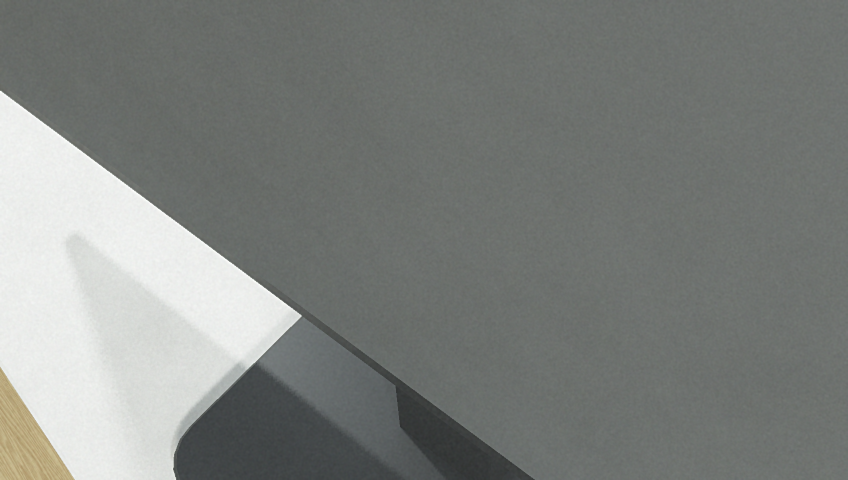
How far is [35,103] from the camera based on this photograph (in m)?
0.502

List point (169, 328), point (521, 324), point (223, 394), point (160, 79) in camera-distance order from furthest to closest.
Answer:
point (169, 328) → point (223, 394) → point (160, 79) → point (521, 324)

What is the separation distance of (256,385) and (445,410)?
0.462 feet

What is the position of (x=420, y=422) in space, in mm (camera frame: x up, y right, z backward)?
(-85, -2, -472)

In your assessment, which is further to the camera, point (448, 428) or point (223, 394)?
point (223, 394)

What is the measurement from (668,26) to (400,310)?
0.654 ft

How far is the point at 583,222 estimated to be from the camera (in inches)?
9.83

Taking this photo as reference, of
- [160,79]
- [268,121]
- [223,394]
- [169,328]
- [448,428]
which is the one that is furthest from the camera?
[169,328]

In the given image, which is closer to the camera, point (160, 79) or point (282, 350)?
point (160, 79)

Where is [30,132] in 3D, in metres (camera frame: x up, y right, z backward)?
(0.067, -0.244, -0.626)

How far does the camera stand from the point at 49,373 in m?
0.531

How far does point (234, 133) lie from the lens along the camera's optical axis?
14.13 inches

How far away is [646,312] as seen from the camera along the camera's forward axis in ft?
0.847

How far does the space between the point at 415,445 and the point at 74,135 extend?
0.225 metres

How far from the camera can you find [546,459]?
1.217ft

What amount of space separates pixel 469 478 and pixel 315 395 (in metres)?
0.089

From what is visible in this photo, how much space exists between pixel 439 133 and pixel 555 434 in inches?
5.25

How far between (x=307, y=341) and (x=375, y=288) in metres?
0.166

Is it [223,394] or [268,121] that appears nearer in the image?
[268,121]

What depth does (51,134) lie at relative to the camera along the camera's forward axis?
24.60 inches

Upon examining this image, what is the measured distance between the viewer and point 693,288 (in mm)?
238

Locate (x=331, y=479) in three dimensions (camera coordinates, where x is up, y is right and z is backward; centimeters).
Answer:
(-11.5, -4.4, -48.3)

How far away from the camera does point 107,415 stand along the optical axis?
0.516m
